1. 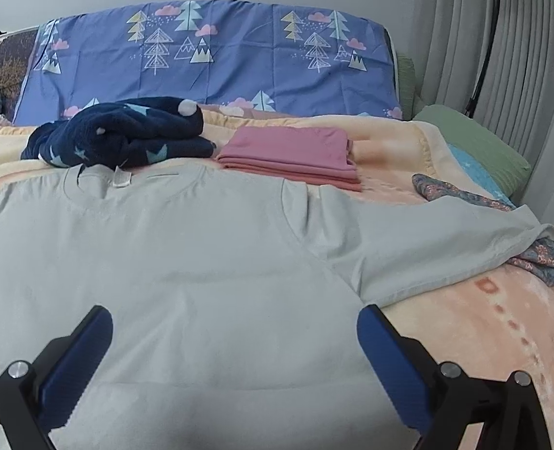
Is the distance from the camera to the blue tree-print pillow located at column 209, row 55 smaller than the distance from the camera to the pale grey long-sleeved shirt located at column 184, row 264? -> nope
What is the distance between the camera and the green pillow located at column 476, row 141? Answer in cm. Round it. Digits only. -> 78
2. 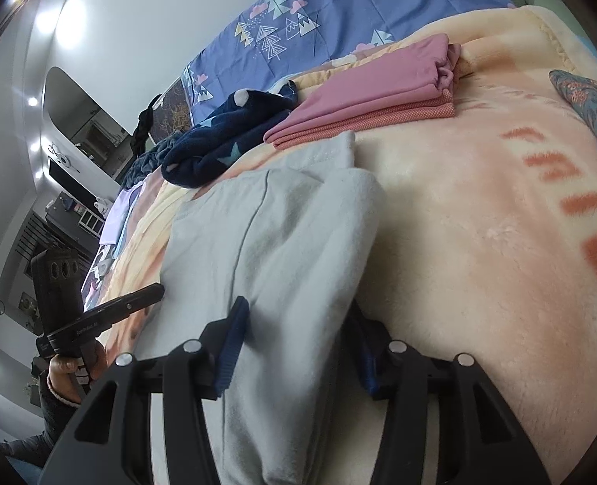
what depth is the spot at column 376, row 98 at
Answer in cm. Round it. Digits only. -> 16
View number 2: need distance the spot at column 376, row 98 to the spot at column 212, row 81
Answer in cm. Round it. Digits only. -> 103
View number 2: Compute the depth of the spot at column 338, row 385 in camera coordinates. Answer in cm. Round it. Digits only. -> 8
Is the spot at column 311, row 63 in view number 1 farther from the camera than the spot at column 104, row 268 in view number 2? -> yep
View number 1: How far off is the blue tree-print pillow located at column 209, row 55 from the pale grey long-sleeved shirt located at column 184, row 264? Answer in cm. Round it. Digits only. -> 91
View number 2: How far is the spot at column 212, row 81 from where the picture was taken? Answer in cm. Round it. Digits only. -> 85
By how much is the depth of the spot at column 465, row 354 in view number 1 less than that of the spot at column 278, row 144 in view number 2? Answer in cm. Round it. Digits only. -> 6
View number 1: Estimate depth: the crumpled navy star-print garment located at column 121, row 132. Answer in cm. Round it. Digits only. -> 34
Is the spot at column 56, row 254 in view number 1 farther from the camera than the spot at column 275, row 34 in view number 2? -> nope
